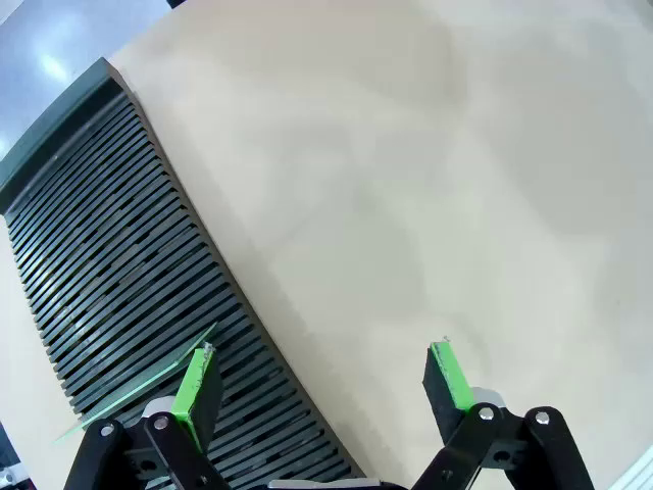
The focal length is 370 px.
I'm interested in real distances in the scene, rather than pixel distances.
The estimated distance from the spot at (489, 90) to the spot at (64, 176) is 35.7 centimeters.
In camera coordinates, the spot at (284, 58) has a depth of 27.4 centimeters.
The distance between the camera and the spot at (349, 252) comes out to 24.8 centimeters.
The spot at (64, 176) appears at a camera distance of 25.5 centimeters.
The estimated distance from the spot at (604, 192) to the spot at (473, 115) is 12.6 centimeters.
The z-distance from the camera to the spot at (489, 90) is 25.4 centimeters.
